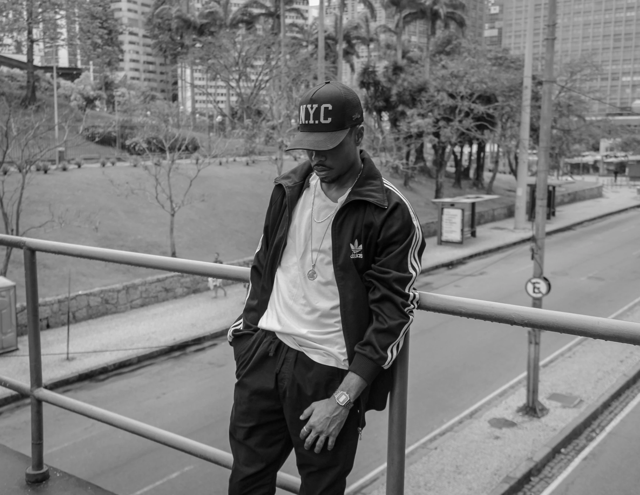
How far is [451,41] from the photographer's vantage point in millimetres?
48938

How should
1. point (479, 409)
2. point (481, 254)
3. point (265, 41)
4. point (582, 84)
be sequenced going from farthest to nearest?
point (582, 84), point (265, 41), point (481, 254), point (479, 409)

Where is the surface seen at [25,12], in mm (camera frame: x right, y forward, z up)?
(-12181, 28078, 9732)

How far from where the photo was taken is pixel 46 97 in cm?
3875

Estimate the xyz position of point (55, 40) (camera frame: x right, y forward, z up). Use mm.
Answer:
(-12545, 32219, 9803)

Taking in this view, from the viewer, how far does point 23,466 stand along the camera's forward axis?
10.2 ft

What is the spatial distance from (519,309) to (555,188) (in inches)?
1709

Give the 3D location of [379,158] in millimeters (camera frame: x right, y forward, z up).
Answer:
(2707, 31109, 4064)

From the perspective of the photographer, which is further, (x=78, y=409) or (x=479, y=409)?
(x=479, y=409)

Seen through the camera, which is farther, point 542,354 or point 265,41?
point 265,41

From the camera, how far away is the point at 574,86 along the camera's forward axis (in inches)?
1558

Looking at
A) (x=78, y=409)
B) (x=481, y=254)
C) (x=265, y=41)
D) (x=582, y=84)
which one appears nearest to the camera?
(x=78, y=409)

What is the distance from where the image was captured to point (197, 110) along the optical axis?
1799 inches

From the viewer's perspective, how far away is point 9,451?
3.26 m

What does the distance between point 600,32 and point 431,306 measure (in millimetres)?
80130

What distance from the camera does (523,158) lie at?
103 feet

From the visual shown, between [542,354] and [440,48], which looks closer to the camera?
[542,354]

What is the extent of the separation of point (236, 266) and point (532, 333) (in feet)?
34.5

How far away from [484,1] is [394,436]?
236ft

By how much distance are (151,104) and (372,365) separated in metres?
31.5

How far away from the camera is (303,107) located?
6.65 ft

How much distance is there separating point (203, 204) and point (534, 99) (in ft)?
66.6

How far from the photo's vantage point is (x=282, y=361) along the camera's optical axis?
2078 mm
